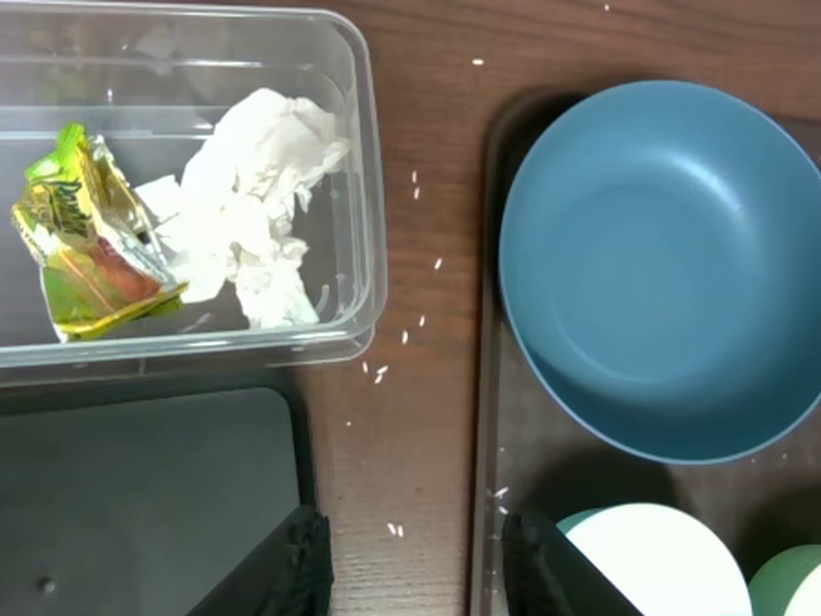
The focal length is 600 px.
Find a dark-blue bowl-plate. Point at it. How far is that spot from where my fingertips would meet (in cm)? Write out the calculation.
Where the fingertips would meet: pixel (408, 540), depth ≈ 9.5 cm
Dark-blue bowl-plate: pixel (679, 280), depth ≈ 35.3 cm
Ahead = object depth − fingertip depth = 35.3 − 9.5 = 25.8 cm
Right of the fingertips ≈ 15.9 cm
Down from the fingertips ≈ -6.3 cm
Straight-line distance = √(ahead² + right² + down²) = √(25.8² + 15.9² + (-6.3)²) = 31.0 cm
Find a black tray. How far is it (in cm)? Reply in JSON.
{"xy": [805, 492], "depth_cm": 35.5}
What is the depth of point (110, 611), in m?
0.29
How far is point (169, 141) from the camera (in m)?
0.31
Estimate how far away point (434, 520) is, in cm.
32.0
